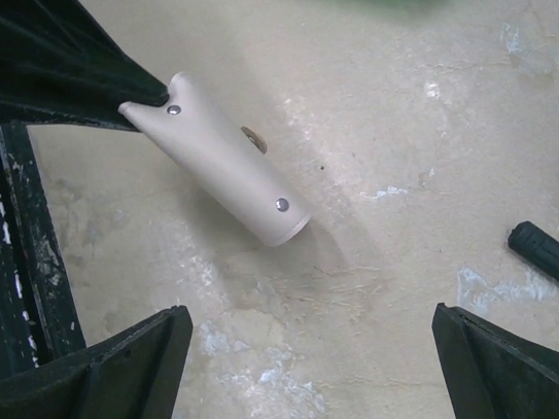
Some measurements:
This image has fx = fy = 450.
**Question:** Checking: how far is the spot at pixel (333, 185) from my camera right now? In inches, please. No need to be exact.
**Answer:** The camera is 12 in from the spot at pixel (333, 185).

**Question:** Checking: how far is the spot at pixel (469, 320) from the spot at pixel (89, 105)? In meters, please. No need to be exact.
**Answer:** Around 0.19 m.

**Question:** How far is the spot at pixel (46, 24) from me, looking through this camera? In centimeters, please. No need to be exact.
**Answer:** Approximately 21 cm.

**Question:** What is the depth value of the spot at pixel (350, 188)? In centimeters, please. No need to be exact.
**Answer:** About 29 cm from the camera.

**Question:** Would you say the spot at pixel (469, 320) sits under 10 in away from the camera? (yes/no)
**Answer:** yes

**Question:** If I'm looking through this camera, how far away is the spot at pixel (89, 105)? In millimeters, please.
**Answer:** 222 mm or so.

